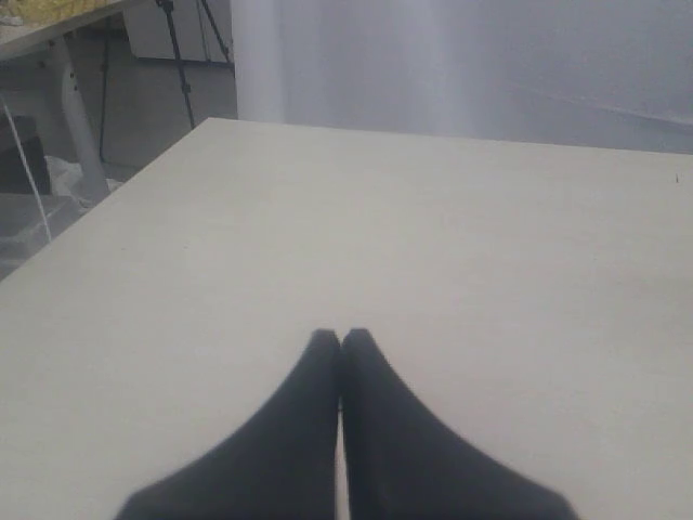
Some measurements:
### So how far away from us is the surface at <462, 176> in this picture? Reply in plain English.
Close to 0.575 metres.

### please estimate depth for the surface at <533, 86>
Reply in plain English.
Around 0.850 metres.

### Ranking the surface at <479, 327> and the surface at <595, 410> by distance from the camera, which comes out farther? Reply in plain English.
That's the surface at <479, 327>.

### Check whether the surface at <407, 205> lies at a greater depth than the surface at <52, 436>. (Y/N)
Y

